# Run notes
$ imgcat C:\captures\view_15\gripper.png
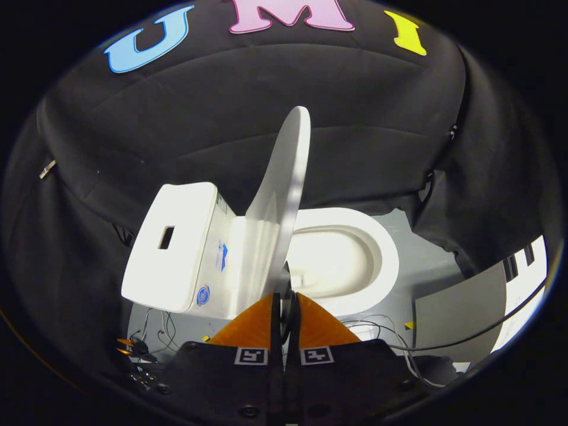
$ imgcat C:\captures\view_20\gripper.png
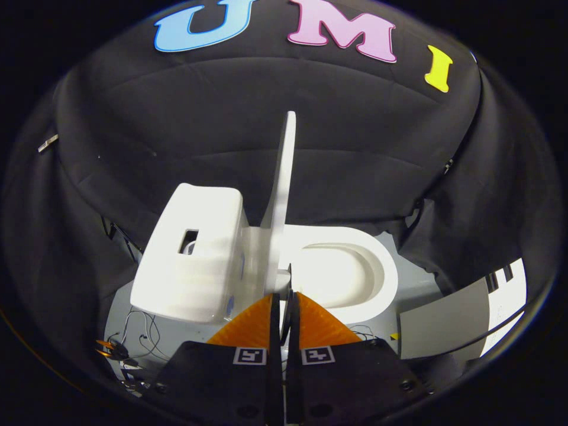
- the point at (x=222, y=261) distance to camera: 0.359 metres
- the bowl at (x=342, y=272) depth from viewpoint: 0.675 metres
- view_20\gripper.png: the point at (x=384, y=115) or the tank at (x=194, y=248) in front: the tank at (x=194, y=248)
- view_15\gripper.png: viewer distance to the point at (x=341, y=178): 0.844 metres
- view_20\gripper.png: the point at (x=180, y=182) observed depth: 0.676 metres
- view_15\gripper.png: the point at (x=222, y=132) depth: 0.563 metres
